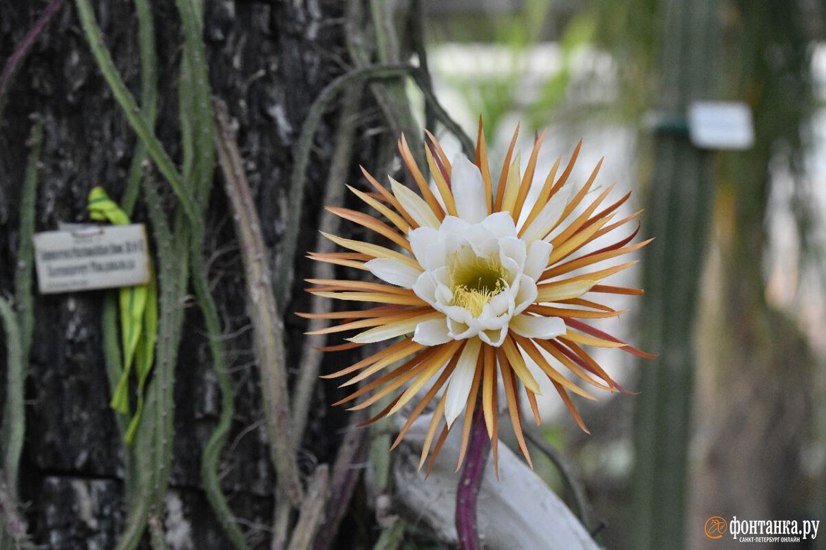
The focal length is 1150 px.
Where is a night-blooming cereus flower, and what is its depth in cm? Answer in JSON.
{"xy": [476, 289], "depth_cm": 75.4}
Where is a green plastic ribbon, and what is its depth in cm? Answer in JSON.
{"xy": [129, 318], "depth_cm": 100.8}
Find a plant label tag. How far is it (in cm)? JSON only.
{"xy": [91, 257], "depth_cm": 100.6}
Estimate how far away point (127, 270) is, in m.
1.003
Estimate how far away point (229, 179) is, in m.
0.999
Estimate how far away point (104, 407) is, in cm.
103.2
